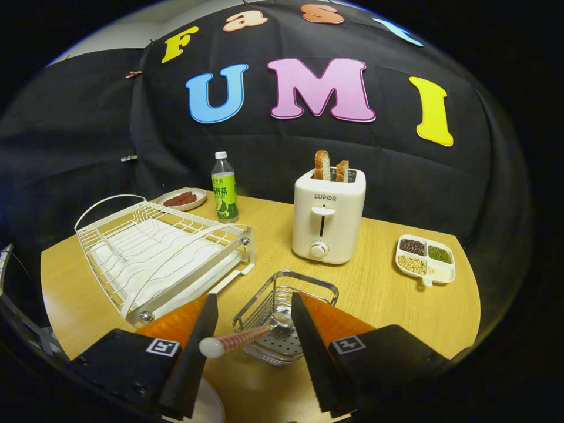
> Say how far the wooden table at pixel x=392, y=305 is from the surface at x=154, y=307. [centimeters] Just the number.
33.0
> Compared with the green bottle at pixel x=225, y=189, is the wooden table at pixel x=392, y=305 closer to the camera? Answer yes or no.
yes
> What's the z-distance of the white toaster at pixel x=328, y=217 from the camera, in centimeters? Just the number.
29.8
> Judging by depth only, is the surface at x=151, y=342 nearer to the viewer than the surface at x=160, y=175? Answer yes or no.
yes
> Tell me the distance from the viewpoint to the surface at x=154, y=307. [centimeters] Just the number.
15.4
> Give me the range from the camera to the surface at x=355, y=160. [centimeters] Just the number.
56.9
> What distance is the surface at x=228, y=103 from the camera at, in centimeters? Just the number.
60.1
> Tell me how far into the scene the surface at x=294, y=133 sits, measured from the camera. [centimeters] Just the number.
59.0
